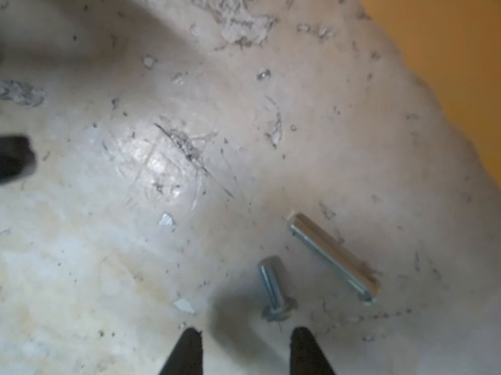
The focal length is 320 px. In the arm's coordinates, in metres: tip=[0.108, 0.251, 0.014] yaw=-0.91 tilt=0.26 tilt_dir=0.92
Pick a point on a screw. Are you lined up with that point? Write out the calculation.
Screw: at (281, 308)
Going straight down, the gripper lands at: (231, 325)
Gap right in the image ≈ 0.016 m
Gap up in the image ≈ 0.008 m
Image right, in the arm's axes = (cos(yaw), sin(yaw)) = (cos(-0.91), sin(-0.91)) = (0.614, -0.790)
Image up, in the arm's axes = (-sin(yaw), cos(yaw)) = (0.790, 0.614)
Move = gap right * image right + gap up * image up = 0.016 * (0.614, -0.790) + 0.008 * (0.790, 0.614) = (0.016, -0.008) m
Target = tip + move = (0.108, 0.251) + (0.016, -0.008) = (0.124, 0.243) m
Length of the move = sqrt(0.016^2 + (-0.008)^2) = 0.018 m
Lined up (within 0.02 m)? 0.018 < 0.02, so yes
